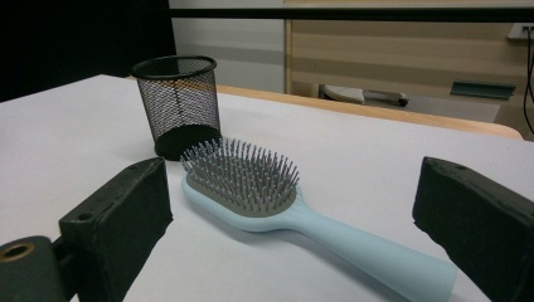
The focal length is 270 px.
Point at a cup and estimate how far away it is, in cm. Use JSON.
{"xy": [175, 78], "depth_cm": 26.0}
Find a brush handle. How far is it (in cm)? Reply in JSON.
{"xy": [420, 276], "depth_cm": 15.3}
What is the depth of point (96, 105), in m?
0.470
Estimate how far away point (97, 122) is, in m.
0.407
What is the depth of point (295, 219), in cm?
20.3
